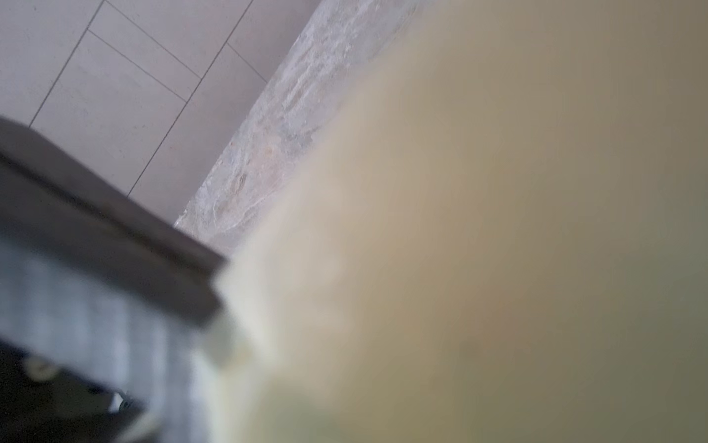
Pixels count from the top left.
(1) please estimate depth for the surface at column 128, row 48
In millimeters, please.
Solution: Approximately 453 millimeters.
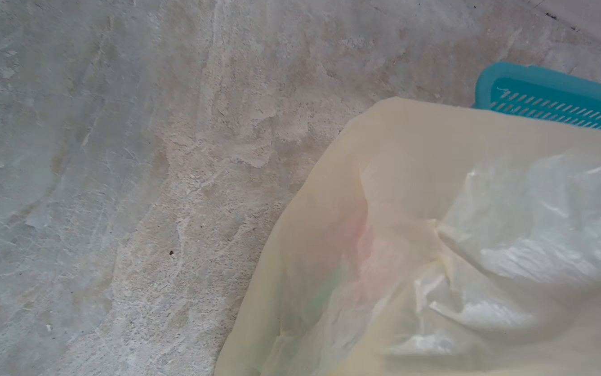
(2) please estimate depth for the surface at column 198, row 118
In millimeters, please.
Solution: Approximately 277 millimeters.
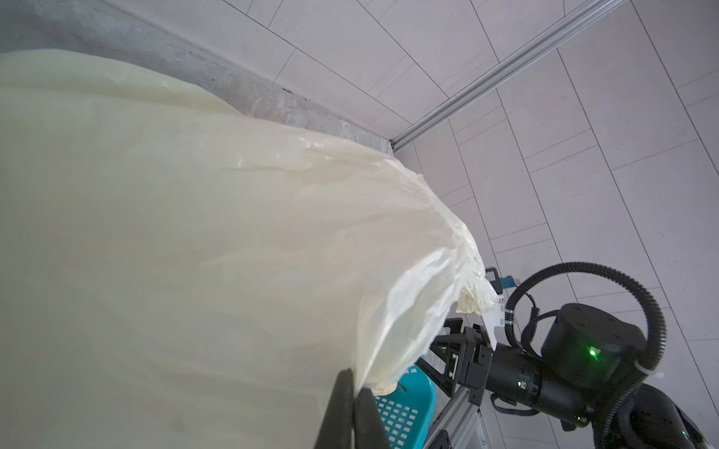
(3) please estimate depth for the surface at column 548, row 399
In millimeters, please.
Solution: Approximately 270 millimeters.
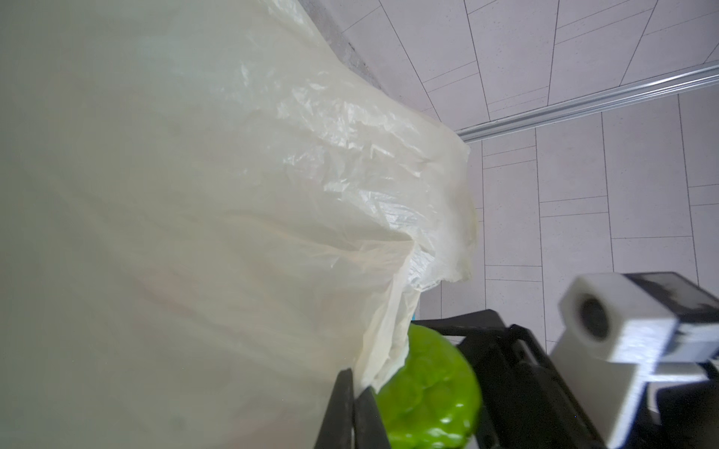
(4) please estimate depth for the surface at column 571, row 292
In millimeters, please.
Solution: Approximately 133 millimeters.
